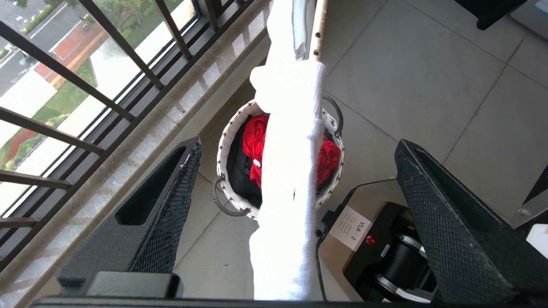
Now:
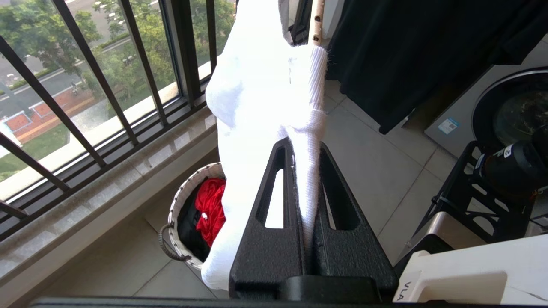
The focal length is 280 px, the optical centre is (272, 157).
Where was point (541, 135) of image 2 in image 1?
out of view
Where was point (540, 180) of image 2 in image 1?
out of view
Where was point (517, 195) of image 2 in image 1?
out of view
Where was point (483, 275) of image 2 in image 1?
out of view
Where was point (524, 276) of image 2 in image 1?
out of view
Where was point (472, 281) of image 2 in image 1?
out of view
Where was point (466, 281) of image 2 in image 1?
out of view
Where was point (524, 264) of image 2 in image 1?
out of view
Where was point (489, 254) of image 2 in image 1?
out of view
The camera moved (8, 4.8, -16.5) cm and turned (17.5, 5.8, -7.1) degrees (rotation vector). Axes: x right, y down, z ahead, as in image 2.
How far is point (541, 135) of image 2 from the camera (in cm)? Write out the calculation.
In image 1: out of view, so can't triangulate
Estimated depth ≈ 42.5 cm
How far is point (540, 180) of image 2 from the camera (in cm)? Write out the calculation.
In image 1: out of view, so can't triangulate
Estimated depth ≈ 42.6 cm
